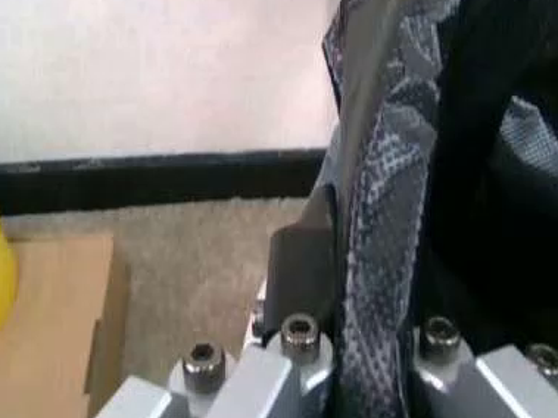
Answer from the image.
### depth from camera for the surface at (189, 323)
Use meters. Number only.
0.466

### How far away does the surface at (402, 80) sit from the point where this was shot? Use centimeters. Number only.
9.7

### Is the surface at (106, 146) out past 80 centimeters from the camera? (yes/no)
no

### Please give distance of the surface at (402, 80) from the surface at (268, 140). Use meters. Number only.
0.410

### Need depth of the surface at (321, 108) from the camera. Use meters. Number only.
0.481

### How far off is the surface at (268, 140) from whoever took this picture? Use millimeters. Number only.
504

